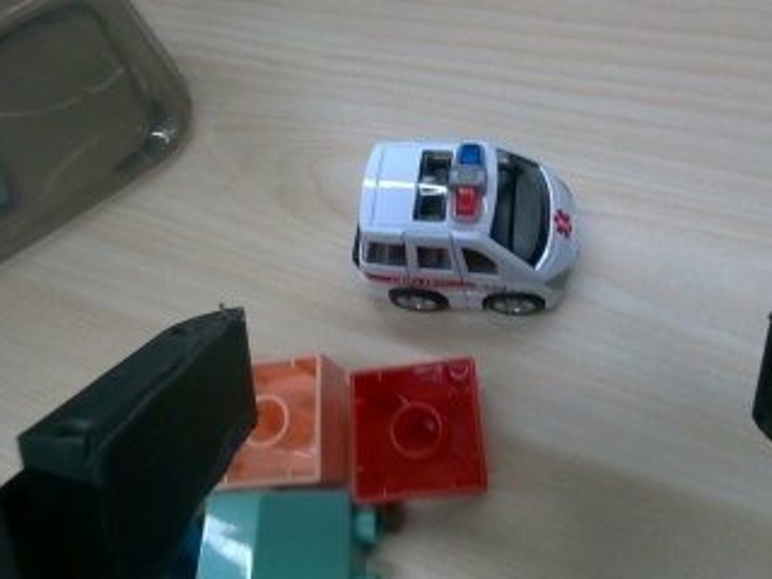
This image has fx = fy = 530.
**Question:** If the white toy ambulance and the orange brick seen at (283, 423) swapped places, which one would move rightward in the picture, the white toy ambulance or the orange brick seen at (283, 423)?
**Answer:** The orange brick

**Question:** Scanning the photo from top to bottom, do you reach the red brick seen at (418, 428) before the white toy ambulance?
**Answer:** No

**Question:** Which way, right or left in the camera view, would the orange brick seen at (283, 423) need to slide to close the horizontal gap with the white toy ambulance?
**Answer:** Right

